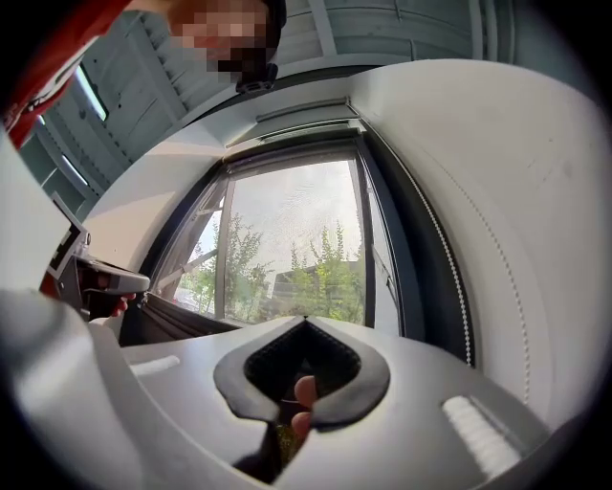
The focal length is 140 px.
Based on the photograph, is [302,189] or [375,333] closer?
[375,333]

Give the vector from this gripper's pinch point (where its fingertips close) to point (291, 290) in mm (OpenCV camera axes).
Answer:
(-52, 131, 467)

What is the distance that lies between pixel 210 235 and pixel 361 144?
0.763 meters

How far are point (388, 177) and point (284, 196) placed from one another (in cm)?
46.2

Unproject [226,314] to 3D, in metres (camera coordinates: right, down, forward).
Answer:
(-0.388, 0.339, 0.619)

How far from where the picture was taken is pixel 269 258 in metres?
0.617

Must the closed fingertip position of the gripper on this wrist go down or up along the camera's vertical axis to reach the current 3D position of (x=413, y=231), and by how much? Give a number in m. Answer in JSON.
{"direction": "up", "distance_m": 0.077}

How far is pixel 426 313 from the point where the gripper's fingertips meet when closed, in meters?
0.184

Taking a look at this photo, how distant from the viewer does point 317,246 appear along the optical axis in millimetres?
580

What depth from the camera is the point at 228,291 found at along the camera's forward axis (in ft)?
2.082

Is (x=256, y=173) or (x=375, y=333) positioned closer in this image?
(x=375, y=333)

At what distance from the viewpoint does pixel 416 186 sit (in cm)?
22.6

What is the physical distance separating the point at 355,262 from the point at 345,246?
0.239 ft

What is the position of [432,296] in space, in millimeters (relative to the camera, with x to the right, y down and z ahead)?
(173, 70, 155)

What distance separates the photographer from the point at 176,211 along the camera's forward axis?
0.449m

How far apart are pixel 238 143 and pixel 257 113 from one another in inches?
23.56

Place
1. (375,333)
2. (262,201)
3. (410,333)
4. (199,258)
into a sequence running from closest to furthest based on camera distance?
(375,333) < (410,333) < (199,258) < (262,201)

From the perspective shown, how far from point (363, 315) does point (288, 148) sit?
29.61 inches

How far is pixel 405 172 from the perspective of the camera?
0.837 ft

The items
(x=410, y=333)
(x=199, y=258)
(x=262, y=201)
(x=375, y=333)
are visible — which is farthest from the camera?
(x=262, y=201)

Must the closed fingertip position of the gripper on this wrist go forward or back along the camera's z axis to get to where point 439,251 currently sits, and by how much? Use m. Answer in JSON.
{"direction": "forward", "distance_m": 0.055}

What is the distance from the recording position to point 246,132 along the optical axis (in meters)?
0.844

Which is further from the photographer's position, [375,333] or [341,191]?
[341,191]

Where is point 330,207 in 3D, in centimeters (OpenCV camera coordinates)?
(10.5, -16.1, 59.8)

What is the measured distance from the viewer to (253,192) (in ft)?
2.284

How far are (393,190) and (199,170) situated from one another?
2.534 ft

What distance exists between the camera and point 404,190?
0.253 m
